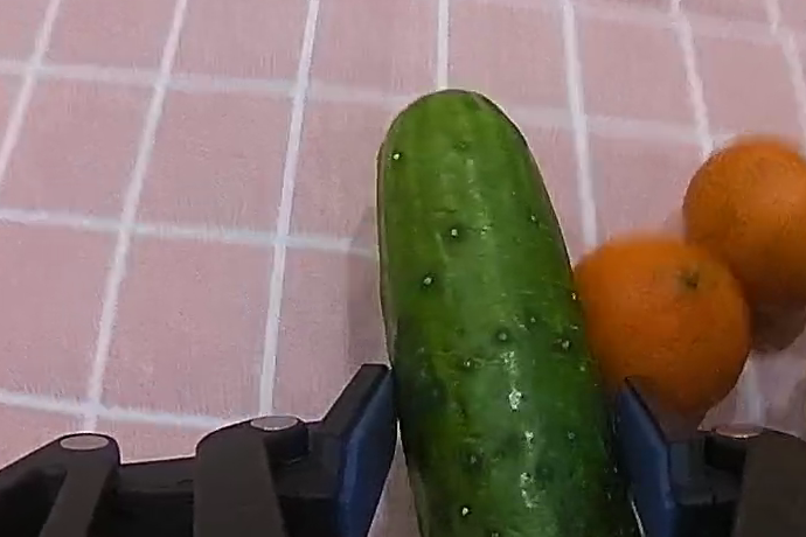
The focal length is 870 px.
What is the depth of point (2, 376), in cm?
16.7
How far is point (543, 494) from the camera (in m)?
0.124
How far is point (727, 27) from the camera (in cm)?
28.5
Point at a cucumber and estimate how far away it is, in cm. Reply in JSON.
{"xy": [526, 517], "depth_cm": 12.1}
